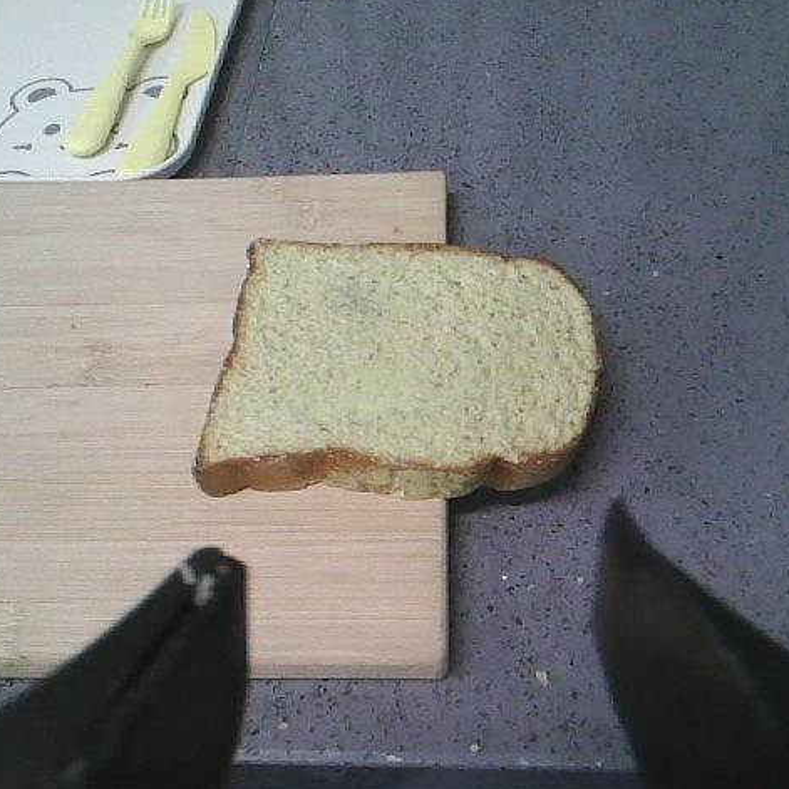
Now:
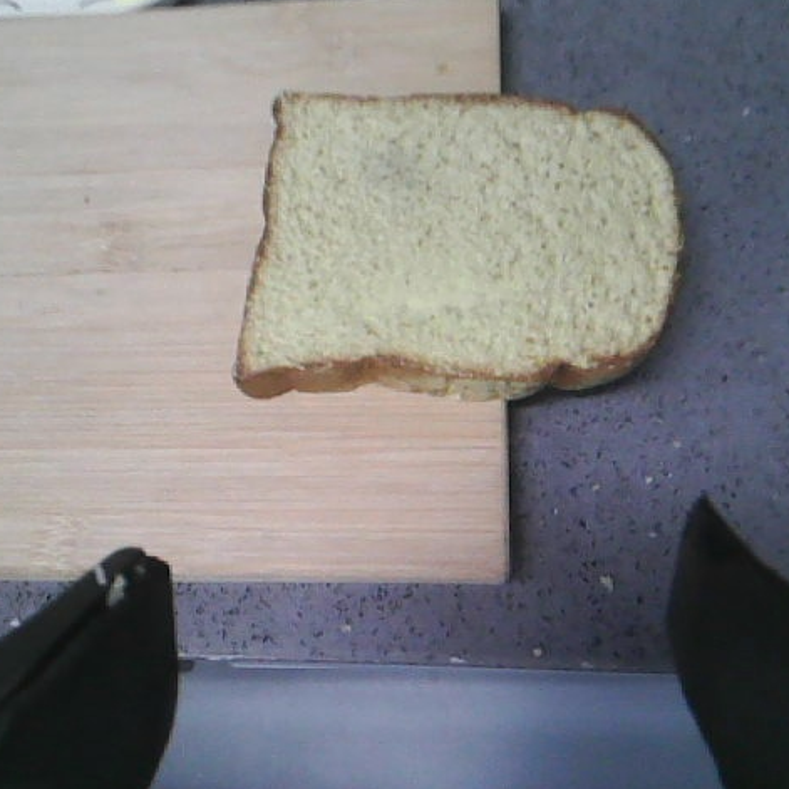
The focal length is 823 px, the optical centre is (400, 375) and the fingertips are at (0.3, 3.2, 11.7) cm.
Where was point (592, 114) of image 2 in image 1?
[521, 262]
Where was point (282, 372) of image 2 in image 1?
[238, 464]
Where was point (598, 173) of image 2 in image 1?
[527, 306]
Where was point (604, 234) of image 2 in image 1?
[532, 353]
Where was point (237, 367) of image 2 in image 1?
[197, 459]
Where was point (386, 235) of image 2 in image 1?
[341, 350]
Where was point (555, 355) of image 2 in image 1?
[489, 451]
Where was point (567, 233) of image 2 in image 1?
[500, 352]
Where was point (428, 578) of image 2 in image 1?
[366, 668]
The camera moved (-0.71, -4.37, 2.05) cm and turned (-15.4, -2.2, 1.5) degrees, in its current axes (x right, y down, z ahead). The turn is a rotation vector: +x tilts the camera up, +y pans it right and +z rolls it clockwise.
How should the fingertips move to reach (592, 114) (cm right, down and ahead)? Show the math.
Same point in image 1: (521, 262)
Lens distortion: small
Corrected for the turn = (521, 262) rotated by (15.4, 2.2, -1.5) degrees = (558, 16)
Shift in y = 16 − 114 = -98 px
Pixels from centre = 16 − 375 = -359 px
Depth = (focal length × move down − pixels from centre × move ahead) / shift = (823 × (-4.37) − (-359) × 2.05) / (-98) = (-3596.51 − (-735.95)) / (-98) = -2860.56 / (-98) = 29.2 cm
Right of the camera = (x − centre x) × depth / focal length = (592 − 400) × 29.2 / 823 = 6.8 cm
Down from the camera = (y − centre y) × depth / focal length = (114 − 375) × 29.2 / 823 = -9.3 cm
From the fingertips = (right, down, depth) − fingertips = (6.8, -9.3, 29.2) − (0.3, 3.2, 11.7) = (6.5, -12.5, 17.5) cm
Is that point where the fingertips would close? no
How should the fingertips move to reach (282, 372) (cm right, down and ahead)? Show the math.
Same point in image 1: (238, 464)
Lens distortion: small
Corrected for the turn = (238, 464) rotated by (15.4, 2.2, -1.5) degrees = (269, 245)
Shift in y = 245 − 372 = -127 px
Pixels from centre = 245 − 375 = -130 px
Depth = (focal length × move down − pixels from centre × move ahead) / shift = (823 × (-4.37) − (-130) × 2.05) / (-127) = (-3596.51 − (-266.5)) / (-127) = -3330.01 / (-127) = 26.2 cm
Right of the camera = (x − centre x) × depth / focal length = (282 − 400) × 26.2 / 823 = -3.8 cm
Down from the camera = (y − centre y) × depth / focal length = (372 − 375) × 26.2 / 823 = -0.1 cm
From the fingertips = (right, down, depth) − fingertips = (-3.8, -0.1, 26.2) − (0.3, 3.2, 11.7) = (-4.1, -3.3, 14.5) cm
Is that point where the fingertips would close? no
